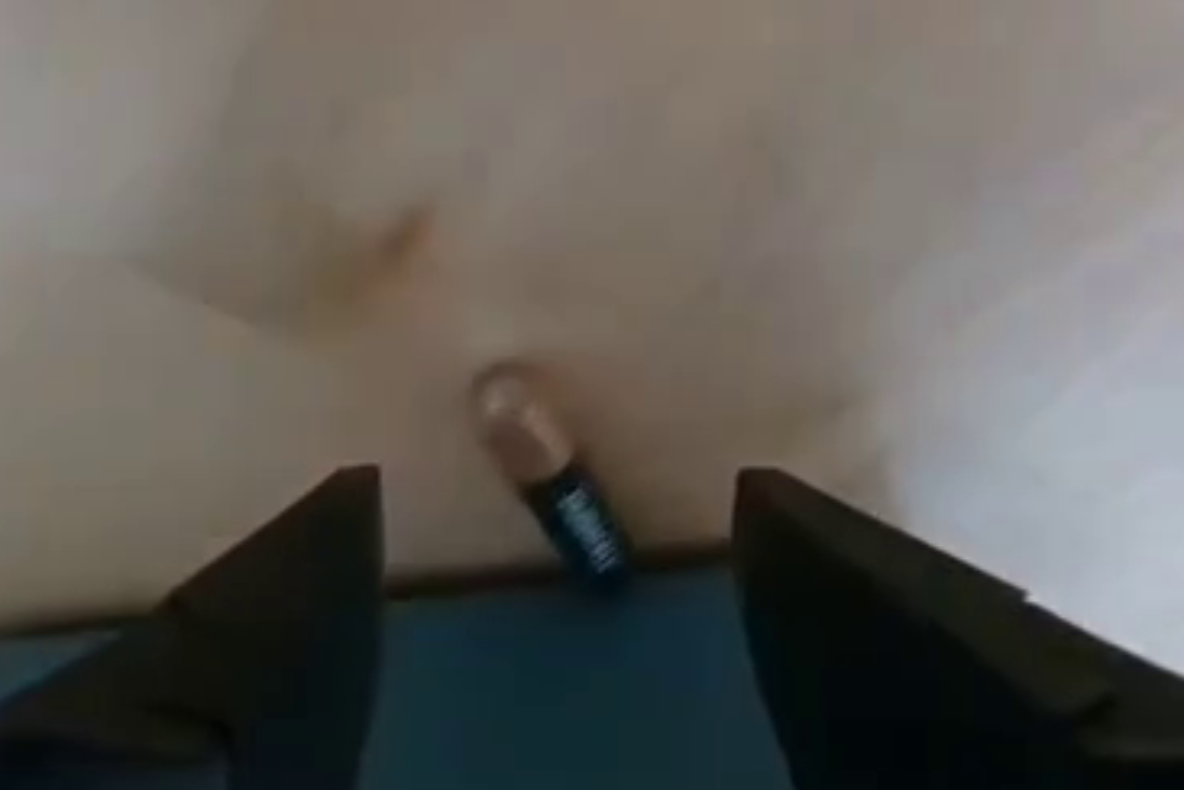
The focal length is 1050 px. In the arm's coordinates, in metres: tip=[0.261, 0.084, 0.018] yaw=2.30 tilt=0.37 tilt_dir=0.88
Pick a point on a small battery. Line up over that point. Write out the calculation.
Small battery: pixel (532, 445)
Where the gripper would land: (544, 329)
Offset right in the image ≈ -0.001 m
Offset up in the image ≈ -0.021 m
Image right, in the arm's axes = (cos(yaw), sin(yaw)) = (cos(2.30), sin(2.30)) = (-0.666, 0.746)
Image up, in the arm's axes = (-sin(yaw), cos(yaw)) = (-0.746, -0.666)
Move = offset right × image right + offset up × image up = -0.001 × (-0.666, 0.746) + (-0.021) × (-0.746, -0.666) = (0.016, 0.013) m
New position = tip + move = (0.261, 0.084) + (0.016, 0.013) = (0.277, 0.097) m
Length of the move = √(0.016² + 0.013²) = 0.021 m
Lined up before the move (within 0.02 m)? 0.021 ≥ 0.02, so no
